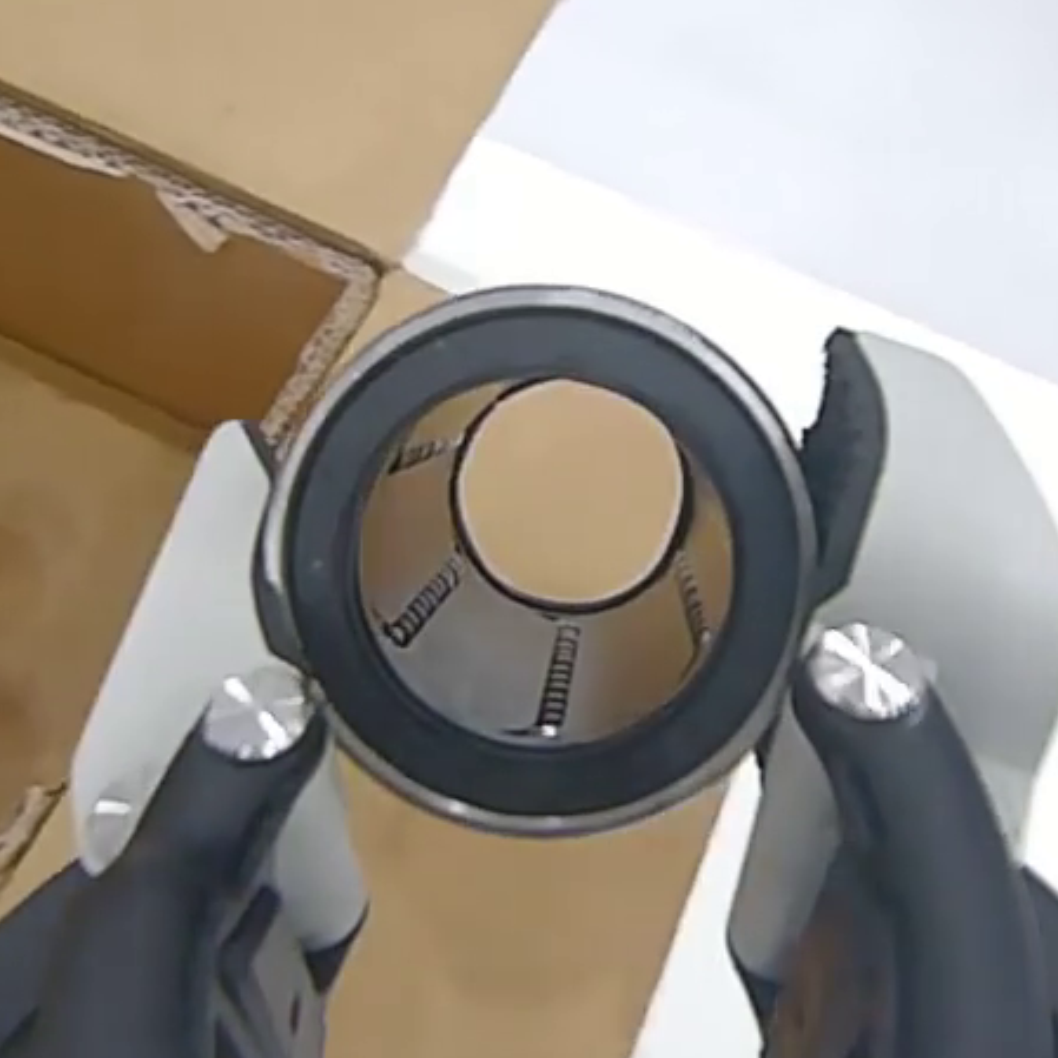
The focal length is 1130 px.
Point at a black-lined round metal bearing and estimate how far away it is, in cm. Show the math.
Position in the image: (496, 705)
Edge pixels: (457, 819), (619, 297)
Size in pixels = sqrt((619 - 457)^2 + (819 - 297)^2) = 547 px
True size ≈ 4.9 cm
Distance from the camera = focal length * true size / size in pixels = 1130 * 4.9 / 547 = 10.1 cm
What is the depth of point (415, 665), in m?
0.104
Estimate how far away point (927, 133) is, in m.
1.406
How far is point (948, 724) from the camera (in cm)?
7.8
